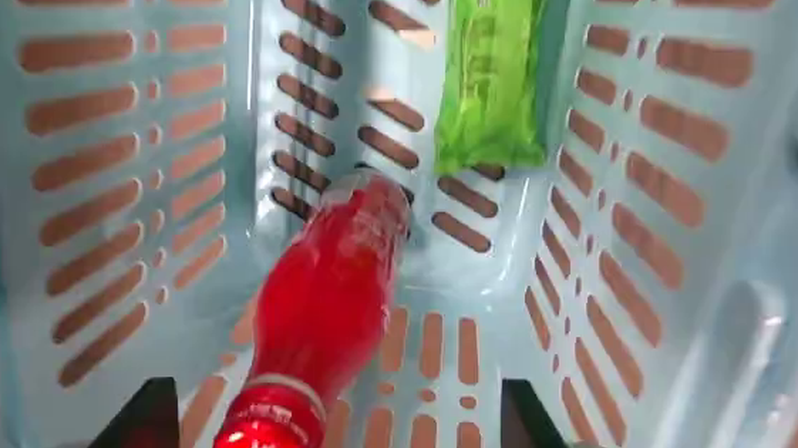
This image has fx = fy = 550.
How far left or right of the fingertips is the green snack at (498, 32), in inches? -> Right by 2.5 in
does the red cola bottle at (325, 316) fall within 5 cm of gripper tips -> Yes
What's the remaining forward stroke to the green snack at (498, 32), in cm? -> ~10.1 cm
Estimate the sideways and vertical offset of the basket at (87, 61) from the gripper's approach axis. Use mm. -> Left by 88 mm, then up by 94 mm
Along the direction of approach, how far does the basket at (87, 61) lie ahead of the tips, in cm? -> ~3.9 cm
